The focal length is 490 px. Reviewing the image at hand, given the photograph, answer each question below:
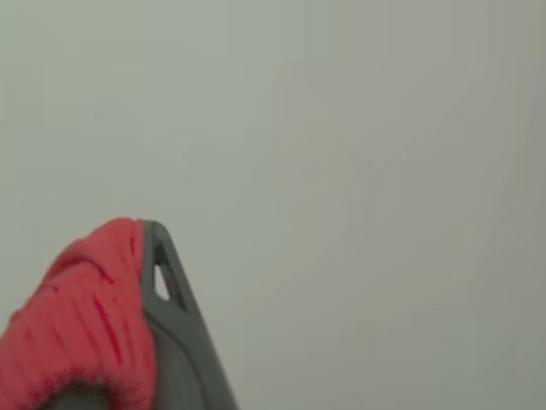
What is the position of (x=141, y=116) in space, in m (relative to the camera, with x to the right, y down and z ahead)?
(-0.132, -0.091, 0.483)

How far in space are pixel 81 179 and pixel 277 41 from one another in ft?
0.823

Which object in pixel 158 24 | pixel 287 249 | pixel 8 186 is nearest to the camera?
pixel 8 186

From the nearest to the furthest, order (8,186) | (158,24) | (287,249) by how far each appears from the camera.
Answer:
1. (8,186)
2. (158,24)
3. (287,249)

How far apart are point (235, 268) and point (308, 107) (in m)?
0.192

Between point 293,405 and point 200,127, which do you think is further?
point 293,405

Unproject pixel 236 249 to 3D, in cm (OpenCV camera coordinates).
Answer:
(-4.1, 4.9, 55.0)

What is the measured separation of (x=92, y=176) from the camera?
0.465m

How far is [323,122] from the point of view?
0.563 m

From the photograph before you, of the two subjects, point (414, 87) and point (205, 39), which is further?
point (414, 87)

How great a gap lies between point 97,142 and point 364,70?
30.1 cm

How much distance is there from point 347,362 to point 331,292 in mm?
90

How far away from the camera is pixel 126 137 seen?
479 millimetres

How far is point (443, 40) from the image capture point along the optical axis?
0.599m

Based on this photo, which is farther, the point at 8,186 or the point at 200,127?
the point at 200,127

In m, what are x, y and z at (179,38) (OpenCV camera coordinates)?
(-0.093, -0.170, 0.487)

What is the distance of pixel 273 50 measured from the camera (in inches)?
20.80

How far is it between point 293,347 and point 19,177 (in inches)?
14.31

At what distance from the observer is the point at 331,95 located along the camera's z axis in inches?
22.11

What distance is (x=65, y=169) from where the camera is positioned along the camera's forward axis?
44.7 cm

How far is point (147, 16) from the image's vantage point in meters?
0.471

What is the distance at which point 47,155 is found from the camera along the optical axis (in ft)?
1.426

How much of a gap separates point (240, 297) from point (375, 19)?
33.6 centimetres
